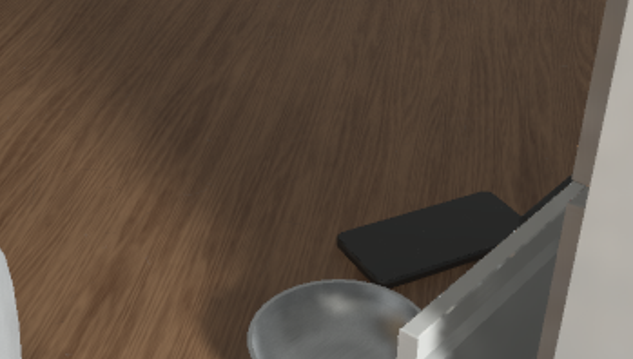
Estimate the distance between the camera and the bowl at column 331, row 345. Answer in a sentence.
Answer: It's 633 mm away.
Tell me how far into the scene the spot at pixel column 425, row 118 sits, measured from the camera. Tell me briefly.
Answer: Estimated at 909 mm.
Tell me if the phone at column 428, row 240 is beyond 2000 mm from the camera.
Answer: no
